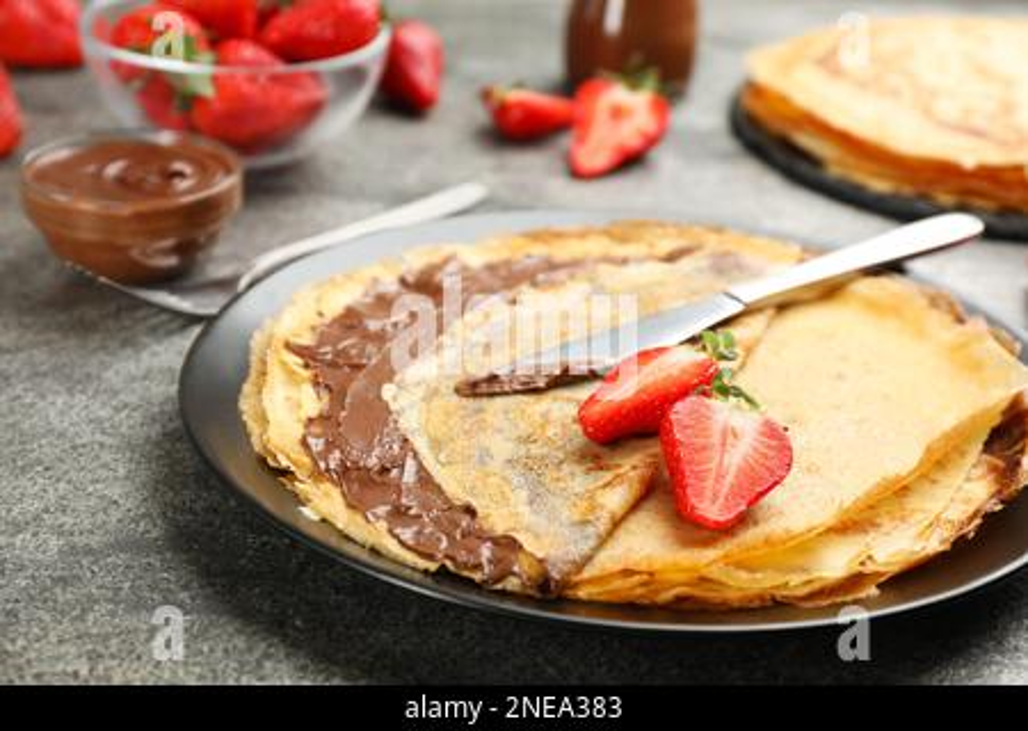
Q: Report the longest visible dimension of the small glass bowl of chocolate spread near (x=131, y=199). Answer in m.
A: 0.080 m.
Q: Work out how long the strawberry with green leaf near (x=723, y=446) is. Answer in m.
A: It measures roughly 0.055 m.
Q: Kindly provide the distance between the whole strawberry near (x=257, y=99) and the metal fork near (x=291, y=252). Answer in m.
A: Around 0.088 m.
Q: Hey, how wide's the whole strawberry near (x=257, y=99)? Answer in m.
A: roughly 0.043 m
Q: How long is the metal fork from one end to the other? Answer in m.
A: Approximately 0.154 m.
